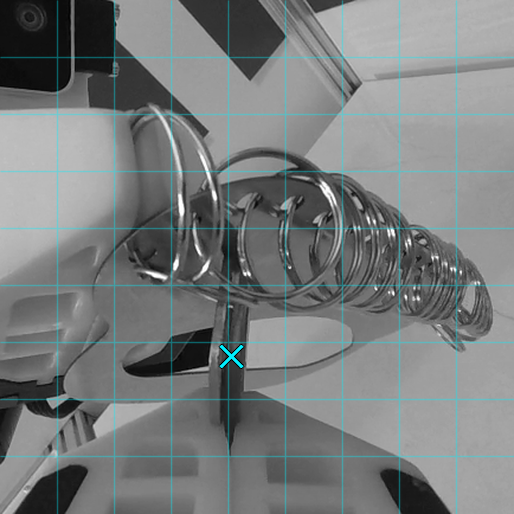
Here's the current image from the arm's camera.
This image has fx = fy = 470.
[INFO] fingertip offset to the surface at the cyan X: 0.001 m left, 0.020 m up, 0.006 m back
